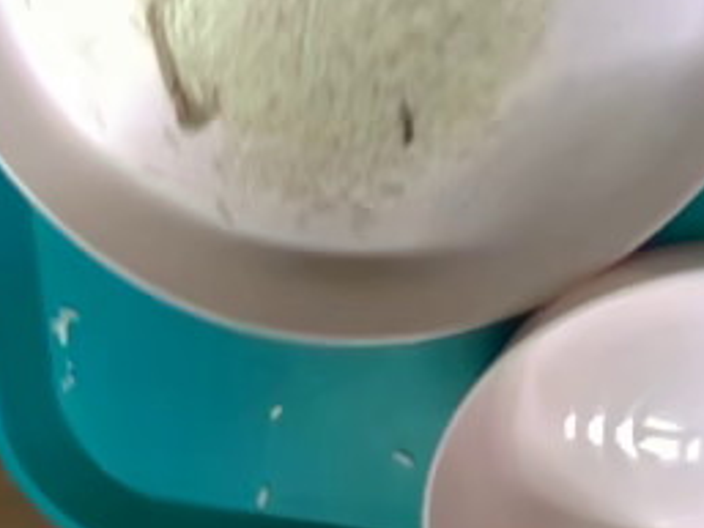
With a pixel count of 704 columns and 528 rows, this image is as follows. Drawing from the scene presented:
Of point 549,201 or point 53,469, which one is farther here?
point 53,469

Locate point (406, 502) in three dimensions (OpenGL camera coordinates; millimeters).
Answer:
(15, -66, -242)

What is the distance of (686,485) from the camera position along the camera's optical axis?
219 millimetres

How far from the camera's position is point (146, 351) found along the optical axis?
24.1 cm

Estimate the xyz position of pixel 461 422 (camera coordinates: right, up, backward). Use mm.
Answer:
(23, -33, -185)

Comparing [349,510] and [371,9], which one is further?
[349,510]

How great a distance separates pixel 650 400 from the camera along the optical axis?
0.697 ft

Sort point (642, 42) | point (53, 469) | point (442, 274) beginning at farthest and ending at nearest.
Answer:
point (53, 469) > point (442, 274) > point (642, 42)

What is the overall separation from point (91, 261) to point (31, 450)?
57 millimetres

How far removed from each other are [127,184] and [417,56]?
73 millimetres

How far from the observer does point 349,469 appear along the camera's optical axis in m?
0.242

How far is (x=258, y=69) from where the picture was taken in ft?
0.662

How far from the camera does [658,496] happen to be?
221 millimetres

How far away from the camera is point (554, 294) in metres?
0.201

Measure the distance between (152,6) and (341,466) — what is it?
127 mm

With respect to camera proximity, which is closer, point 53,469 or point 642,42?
point 642,42

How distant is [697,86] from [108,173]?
131mm

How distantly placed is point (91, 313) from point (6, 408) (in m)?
0.036

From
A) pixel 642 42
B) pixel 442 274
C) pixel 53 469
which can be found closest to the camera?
pixel 642 42

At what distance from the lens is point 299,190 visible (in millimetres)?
209

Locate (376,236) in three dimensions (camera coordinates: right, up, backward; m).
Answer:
(0.006, 0.006, -0.210)

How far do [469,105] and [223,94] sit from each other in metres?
0.055

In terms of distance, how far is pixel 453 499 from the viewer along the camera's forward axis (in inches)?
7.69
